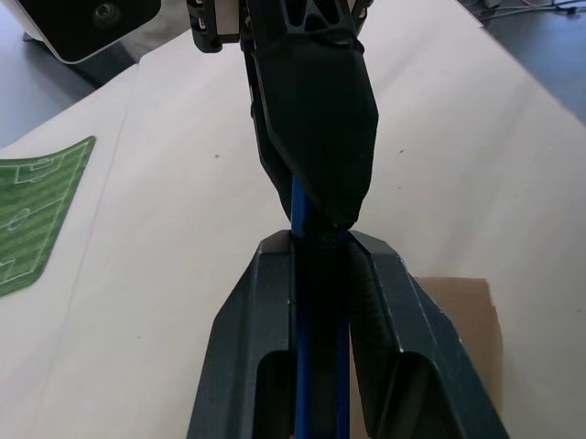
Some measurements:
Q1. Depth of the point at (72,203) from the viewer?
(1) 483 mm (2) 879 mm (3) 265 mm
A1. 1

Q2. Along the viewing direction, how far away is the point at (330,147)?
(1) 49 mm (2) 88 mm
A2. 2

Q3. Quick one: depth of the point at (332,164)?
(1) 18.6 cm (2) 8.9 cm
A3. 2

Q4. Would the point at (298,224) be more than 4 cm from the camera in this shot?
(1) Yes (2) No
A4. 1

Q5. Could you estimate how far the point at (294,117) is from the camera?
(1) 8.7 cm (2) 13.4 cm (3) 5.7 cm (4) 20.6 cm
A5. 1

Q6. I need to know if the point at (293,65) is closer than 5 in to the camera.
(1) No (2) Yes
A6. 2

